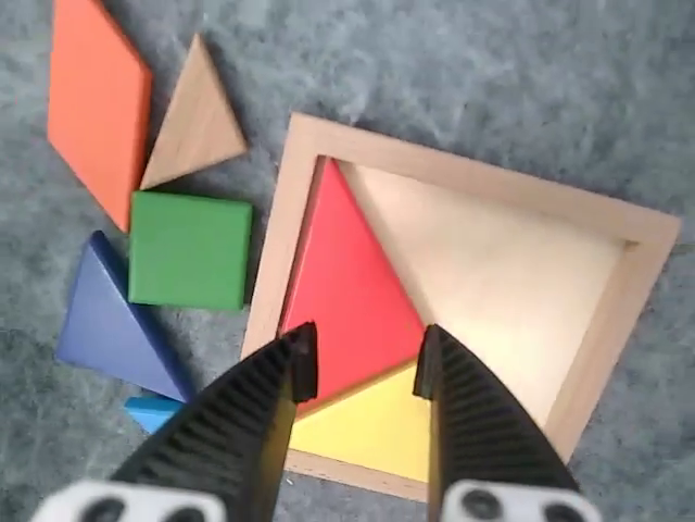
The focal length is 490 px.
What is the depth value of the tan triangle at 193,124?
approx. 14.7 centimetres
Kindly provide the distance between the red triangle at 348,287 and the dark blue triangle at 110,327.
approx. 8.1 centimetres
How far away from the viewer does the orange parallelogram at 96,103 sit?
approx. 14.6 centimetres
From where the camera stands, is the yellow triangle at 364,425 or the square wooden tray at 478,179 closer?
the square wooden tray
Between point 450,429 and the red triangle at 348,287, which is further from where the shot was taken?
the red triangle at 348,287
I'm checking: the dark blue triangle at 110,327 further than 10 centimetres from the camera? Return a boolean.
true
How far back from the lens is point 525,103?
approx. 15.1 centimetres
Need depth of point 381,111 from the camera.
approx. 15.3 centimetres
